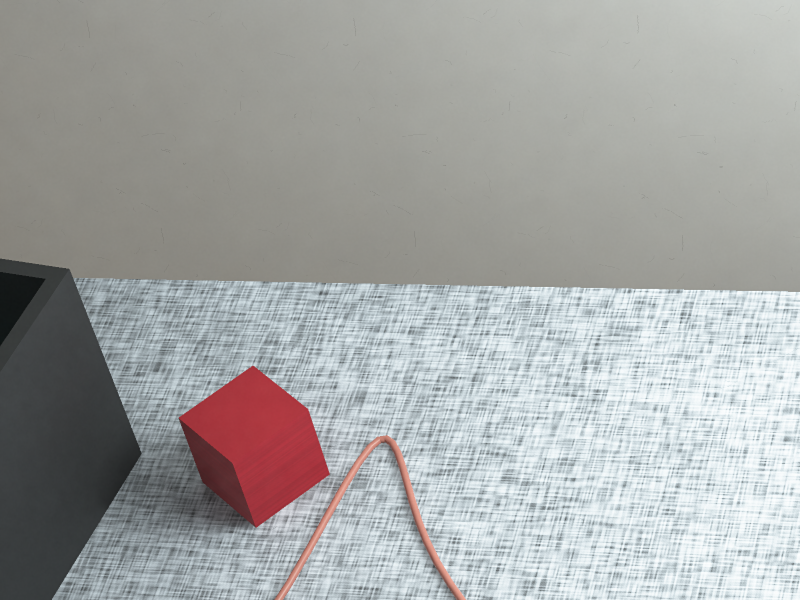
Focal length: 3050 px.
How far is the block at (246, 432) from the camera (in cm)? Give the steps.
Actual size ≈ 6.0 cm
Opposite edges: (216, 391), (294, 499)
Size in the image = sqrt((294 - 216)^2 + (499 - 391)^2) = 133 px
Distance = focal length * actual size / size in the image = 3050 * 6.0 / 133 = 137.6 cm
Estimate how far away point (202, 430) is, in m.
1.371
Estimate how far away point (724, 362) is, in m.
1.394
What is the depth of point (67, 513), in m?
1.378
